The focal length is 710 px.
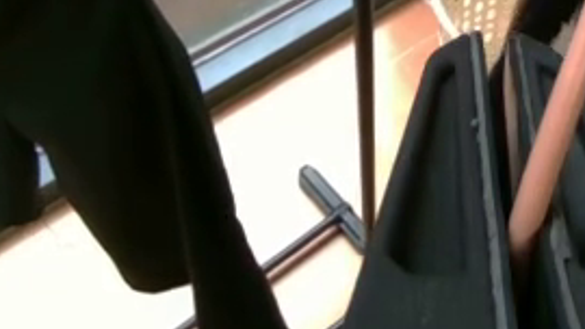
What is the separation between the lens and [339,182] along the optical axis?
4.445ft

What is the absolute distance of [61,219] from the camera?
137.8 cm

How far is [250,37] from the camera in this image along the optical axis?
4.900ft

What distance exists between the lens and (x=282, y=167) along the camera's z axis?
1.39 m

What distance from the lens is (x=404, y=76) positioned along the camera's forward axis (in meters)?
1.47

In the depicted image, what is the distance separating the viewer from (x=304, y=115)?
1.46m

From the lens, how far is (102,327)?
4.096 ft

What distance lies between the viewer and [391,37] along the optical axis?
1539 millimetres

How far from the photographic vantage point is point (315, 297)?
4.039ft
